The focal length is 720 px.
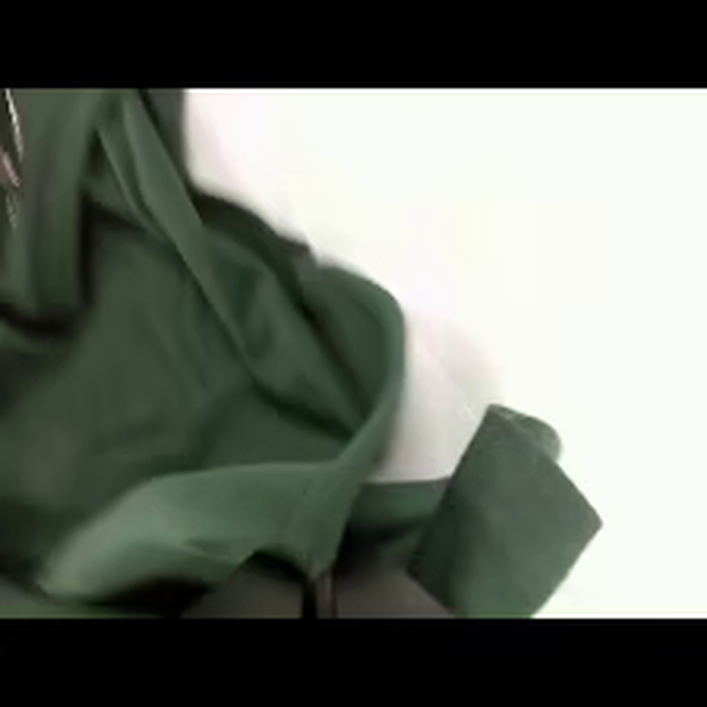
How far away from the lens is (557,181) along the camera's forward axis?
284mm

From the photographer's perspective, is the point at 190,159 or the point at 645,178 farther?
the point at 190,159

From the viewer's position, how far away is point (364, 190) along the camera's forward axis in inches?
12.83

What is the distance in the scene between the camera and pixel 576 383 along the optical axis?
30.2 centimetres

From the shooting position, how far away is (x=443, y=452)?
1.108 ft

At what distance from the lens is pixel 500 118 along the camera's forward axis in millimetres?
286

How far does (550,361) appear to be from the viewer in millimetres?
305

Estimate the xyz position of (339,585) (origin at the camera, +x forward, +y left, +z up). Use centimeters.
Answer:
(15.0, -0.7, -4.0)

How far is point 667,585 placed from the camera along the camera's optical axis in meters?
0.298

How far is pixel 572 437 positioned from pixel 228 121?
218mm

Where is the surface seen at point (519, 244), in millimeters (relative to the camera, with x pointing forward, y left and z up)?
(300, -88, 61)

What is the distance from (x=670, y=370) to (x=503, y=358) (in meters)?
0.066

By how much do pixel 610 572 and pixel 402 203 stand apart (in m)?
0.183

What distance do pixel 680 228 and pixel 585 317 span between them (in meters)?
0.047

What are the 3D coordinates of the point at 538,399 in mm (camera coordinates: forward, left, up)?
(310, -99, -3)

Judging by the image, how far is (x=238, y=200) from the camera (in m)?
0.360

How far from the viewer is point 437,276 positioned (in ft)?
1.055

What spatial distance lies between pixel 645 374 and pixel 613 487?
5.1 centimetres
